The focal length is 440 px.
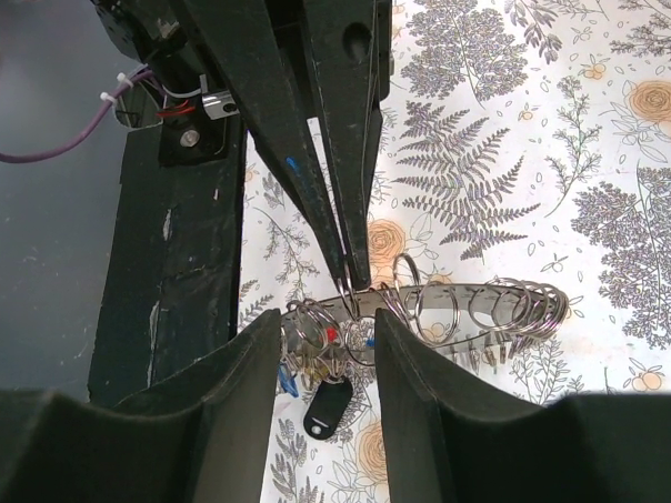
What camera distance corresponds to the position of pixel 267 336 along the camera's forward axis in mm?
116

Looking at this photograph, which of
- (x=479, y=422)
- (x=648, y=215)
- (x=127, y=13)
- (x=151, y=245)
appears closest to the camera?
(x=479, y=422)

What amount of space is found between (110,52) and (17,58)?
147 mm

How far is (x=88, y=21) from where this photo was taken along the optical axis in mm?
552

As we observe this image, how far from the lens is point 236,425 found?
0.079 m

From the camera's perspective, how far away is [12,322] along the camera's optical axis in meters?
0.382

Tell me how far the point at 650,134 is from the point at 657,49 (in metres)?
0.084

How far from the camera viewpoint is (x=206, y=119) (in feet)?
1.382

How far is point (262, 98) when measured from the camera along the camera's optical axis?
0.126m

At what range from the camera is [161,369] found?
1.085ft

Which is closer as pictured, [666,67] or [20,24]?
[666,67]

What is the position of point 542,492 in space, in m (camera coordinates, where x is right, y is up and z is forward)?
(0.018, -0.021, 0.037)

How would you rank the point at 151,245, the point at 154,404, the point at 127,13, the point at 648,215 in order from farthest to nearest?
the point at 151,245 > the point at 127,13 > the point at 648,215 > the point at 154,404

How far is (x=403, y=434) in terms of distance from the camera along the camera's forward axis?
0.086 m

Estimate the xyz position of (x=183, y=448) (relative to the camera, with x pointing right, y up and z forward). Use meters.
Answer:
(-0.018, -0.024, 0.052)

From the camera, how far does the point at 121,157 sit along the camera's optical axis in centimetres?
43.7

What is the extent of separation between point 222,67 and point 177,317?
26.6 centimetres

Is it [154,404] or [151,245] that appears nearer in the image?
[154,404]

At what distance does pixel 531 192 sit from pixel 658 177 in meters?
0.085

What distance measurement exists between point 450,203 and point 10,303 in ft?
1.309

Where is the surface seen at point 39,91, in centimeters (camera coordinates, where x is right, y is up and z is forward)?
(-35.3, 19.1, 51.6)

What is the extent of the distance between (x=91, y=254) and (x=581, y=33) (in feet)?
1.550
